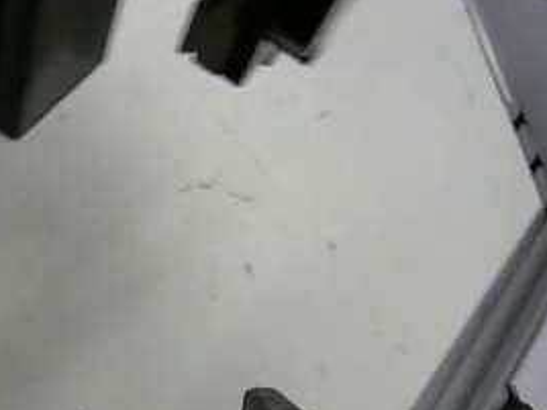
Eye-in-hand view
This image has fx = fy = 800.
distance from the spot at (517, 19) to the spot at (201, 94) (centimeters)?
roughly 29.3 centimeters
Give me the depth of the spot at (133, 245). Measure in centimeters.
roughly 25.5 centimeters
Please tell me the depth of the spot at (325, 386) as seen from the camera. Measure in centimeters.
roughly 31.7 centimeters
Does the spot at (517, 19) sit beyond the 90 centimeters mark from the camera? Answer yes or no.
no
